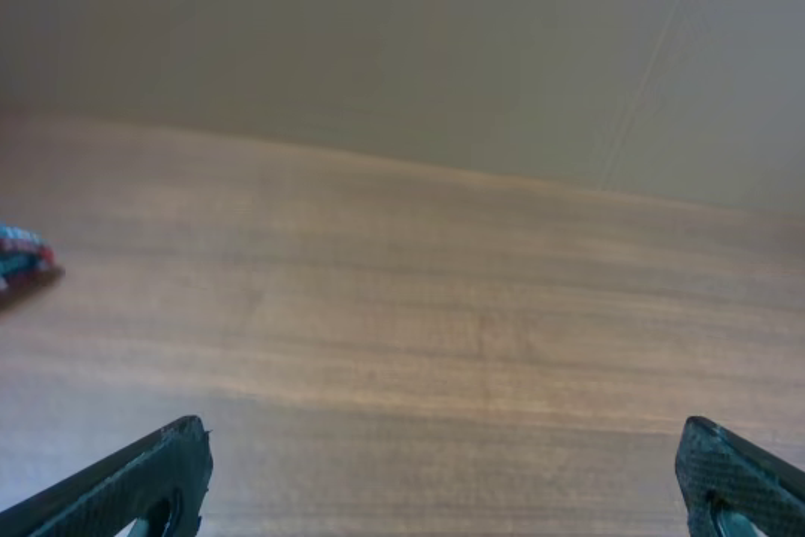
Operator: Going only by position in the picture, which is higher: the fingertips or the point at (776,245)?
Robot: In the picture, the point at (776,245) appears higher than the fingertips.
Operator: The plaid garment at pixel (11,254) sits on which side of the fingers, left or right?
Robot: Horizontally, the plaid garment is offset from the gripper to the left.
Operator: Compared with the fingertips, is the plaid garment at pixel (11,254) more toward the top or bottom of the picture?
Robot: The plaid garment at pixel (11,254) is closer to the top edge than the fingertips.
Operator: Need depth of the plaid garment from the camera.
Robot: The estimated depth of the plaid garment from the camera is 12.2 inches.
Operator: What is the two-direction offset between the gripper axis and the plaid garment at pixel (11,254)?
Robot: To line the gripper up with the plaid garment at pixel (11,254) in its own frame, it should move 11.1 inches to the left and 2.2 inches down.
